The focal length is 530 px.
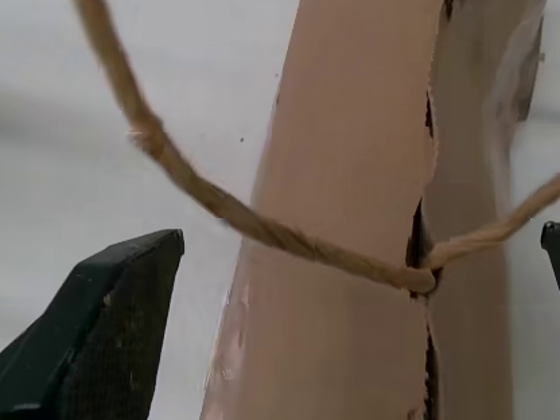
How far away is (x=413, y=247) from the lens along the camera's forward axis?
0.306ft

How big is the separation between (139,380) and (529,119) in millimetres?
200

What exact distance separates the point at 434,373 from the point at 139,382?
0.048m

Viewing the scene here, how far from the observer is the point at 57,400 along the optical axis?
60 mm

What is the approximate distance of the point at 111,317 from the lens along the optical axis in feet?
0.235

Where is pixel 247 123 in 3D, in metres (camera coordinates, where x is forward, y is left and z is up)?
(0.236, 0.014, 0.039)

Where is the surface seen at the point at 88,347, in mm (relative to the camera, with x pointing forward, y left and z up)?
(65, 23, -17)

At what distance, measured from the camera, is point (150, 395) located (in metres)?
0.085

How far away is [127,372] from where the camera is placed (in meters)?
0.076

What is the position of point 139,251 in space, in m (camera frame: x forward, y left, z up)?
(0.085, 0.022, -0.006)

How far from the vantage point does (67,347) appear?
0.208 feet

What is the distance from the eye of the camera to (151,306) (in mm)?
87

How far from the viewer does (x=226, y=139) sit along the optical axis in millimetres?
233

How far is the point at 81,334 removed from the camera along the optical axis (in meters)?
0.065
